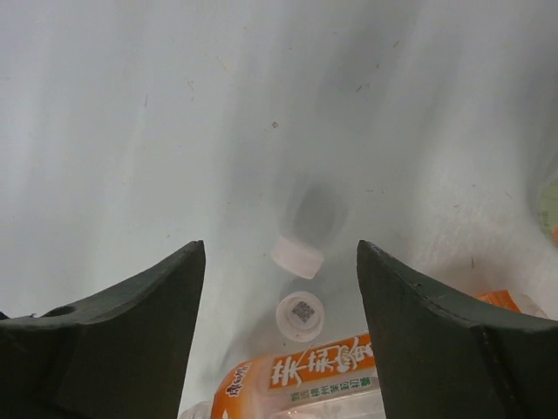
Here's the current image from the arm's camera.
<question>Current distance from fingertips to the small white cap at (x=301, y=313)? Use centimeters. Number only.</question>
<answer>9.1</answer>
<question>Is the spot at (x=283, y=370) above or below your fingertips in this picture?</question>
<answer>below</answer>
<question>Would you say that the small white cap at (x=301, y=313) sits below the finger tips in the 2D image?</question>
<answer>yes</answer>
